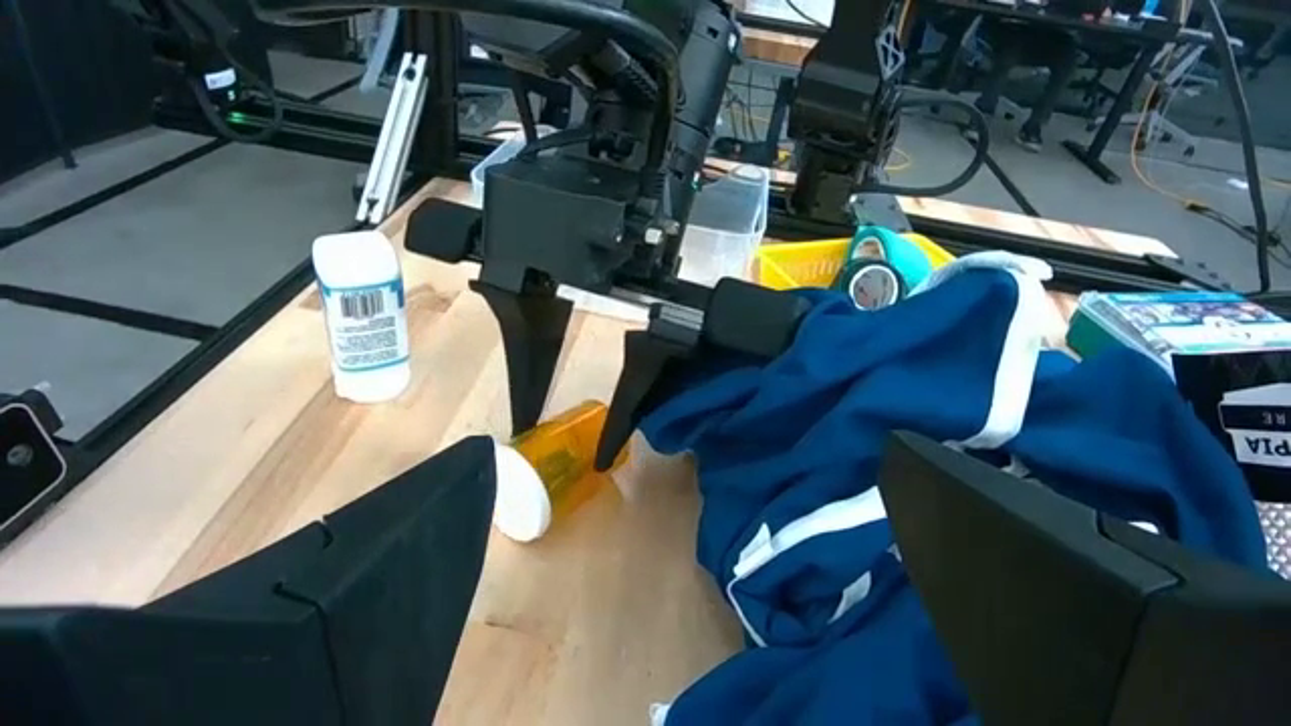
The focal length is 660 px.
**Question:** What would the small white labelled bottle at pixel (356, 261) measure tip to tip in cm?
**Answer:** 9.0 centimetres.

**Question:** Where along the depth axis is the small white labelled bottle at pixel (356, 261), counting from the camera in cm?
**Answer:** 32.0 centimetres.

**Question:** Could you estimate how far the garment at pixel (930, 366) is from the camera in cm?
**Answer:** 20.7 centimetres.

